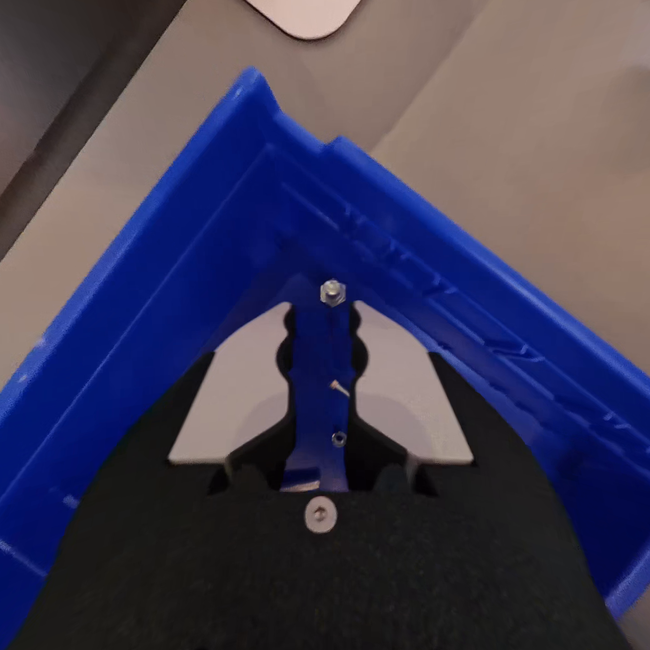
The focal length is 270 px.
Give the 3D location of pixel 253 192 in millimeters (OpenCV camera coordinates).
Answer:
(-32, -60, 123)

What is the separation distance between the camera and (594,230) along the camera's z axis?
187mm

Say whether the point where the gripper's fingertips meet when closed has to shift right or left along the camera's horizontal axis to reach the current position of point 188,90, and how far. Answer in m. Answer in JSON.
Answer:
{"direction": "left", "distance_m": 0.091}

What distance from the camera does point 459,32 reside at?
18.1cm

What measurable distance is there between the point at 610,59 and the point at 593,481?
0.924 ft

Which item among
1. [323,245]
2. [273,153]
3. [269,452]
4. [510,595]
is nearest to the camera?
[510,595]

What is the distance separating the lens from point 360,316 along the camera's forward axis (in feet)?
0.370

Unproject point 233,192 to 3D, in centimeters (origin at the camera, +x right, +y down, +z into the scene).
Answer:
(-3.8, -5.4, 11.2)

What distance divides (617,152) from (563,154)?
0.118 feet

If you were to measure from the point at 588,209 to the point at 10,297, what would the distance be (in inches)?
15.83

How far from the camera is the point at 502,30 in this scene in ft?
0.594

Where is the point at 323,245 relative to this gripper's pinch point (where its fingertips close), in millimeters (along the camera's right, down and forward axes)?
(0, -40, 26)

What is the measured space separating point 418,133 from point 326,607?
0.762ft

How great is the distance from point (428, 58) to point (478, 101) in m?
0.044

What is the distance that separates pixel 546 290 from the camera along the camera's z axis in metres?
0.189

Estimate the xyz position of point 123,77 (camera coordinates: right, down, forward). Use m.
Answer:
(-0.135, -0.165, 0.182)

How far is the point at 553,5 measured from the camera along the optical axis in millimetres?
180

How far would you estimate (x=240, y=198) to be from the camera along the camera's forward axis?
11.7 centimetres

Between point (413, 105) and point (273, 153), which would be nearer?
point (273, 153)

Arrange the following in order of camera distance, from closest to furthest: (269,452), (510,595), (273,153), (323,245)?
(510,595) → (269,452) → (273,153) → (323,245)

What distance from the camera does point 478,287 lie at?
101 millimetres

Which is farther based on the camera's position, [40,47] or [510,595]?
[40,47]

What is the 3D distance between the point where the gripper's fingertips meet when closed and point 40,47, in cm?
25.9

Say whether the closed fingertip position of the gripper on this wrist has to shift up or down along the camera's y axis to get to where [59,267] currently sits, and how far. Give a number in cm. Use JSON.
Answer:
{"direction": "up", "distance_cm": 3.0}

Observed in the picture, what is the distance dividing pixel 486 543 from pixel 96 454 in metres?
0.193

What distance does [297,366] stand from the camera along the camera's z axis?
7.45 inches

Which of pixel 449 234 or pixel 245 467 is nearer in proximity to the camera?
pixel 245 467
